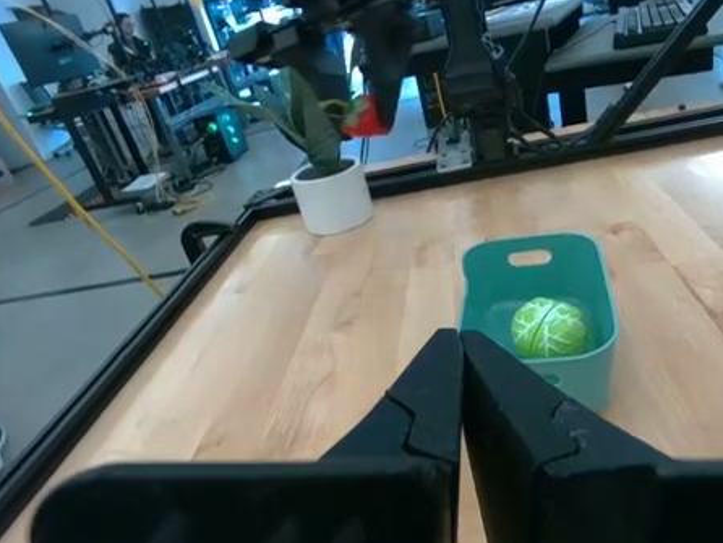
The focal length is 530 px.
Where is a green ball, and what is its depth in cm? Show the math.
Location: (550, 331)
Opposite edges: (513, 327), (586, 327)
Size in the image = 586 − 513 = 73 px
True size ≈ 4.7 cm
Depth = focal length × true size / size in the image = 530 × 4.7 / 73 = 34.1 cm
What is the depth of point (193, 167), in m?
4.66
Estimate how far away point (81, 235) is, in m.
3.98
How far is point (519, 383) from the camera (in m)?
0.08
